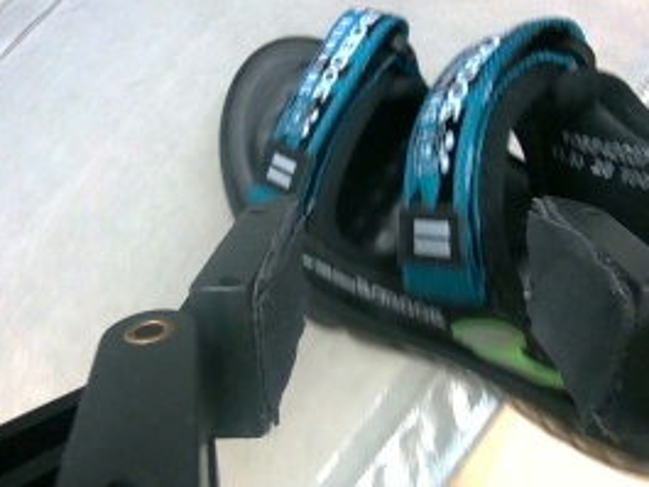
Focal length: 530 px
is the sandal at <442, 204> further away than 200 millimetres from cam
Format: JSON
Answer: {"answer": false}
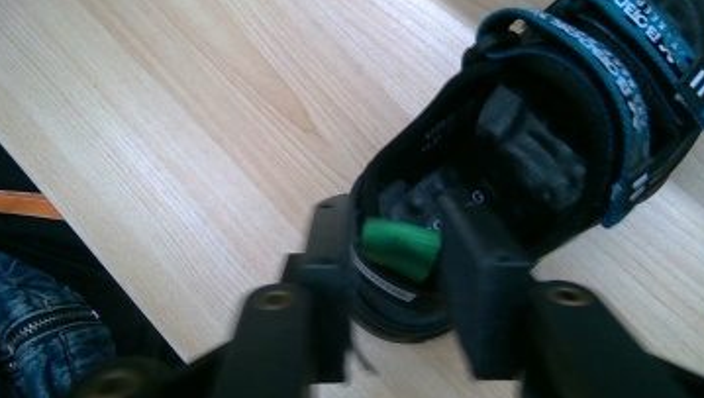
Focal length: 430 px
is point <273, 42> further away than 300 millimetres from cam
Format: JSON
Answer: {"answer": false}
